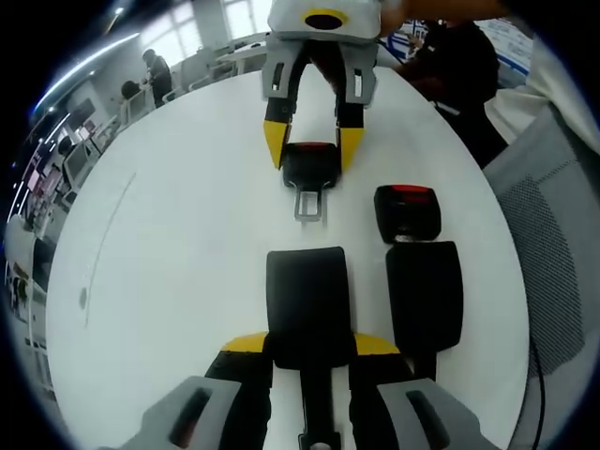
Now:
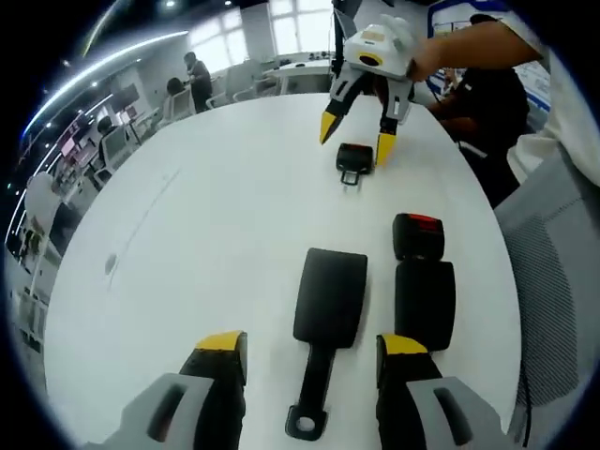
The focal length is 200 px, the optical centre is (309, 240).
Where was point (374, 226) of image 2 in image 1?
[352, 204]
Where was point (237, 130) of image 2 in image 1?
[190, 121]
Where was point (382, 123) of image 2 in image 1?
moved
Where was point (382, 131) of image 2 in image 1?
moved
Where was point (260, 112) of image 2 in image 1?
[213, 97]
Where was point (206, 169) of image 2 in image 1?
[159, 169]
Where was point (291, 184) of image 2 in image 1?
[249, 168]
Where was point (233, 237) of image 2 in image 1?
[192, 244]
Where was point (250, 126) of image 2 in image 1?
[203, 113]
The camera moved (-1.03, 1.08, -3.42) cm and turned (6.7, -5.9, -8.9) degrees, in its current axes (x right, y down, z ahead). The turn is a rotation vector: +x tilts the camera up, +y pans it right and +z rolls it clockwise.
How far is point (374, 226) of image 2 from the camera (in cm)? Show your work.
In image 1: (352, 204)
Lens distortion: small
Corrected for the turn = (352, 204) rotated by (-6.7, 5.9, 8.9) degrees = (377, 236)
Parallax in y = 236 - 226 = 10 px
Pixels from centre = 236 - 240 = -4 px
Depth = (focal length * move down - pixels from centre * move ahead) / parallax = (200 * 1.08 - (-4) * (-3.42)) / 10 = (216 - 13.68) / 10 = 202.32 / 10 = 20.2 cm
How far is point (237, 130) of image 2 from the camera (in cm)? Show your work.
In image 1: (190, 121)
Lens distortion: too large to triangulate
Depth ≈ 40.6 cm
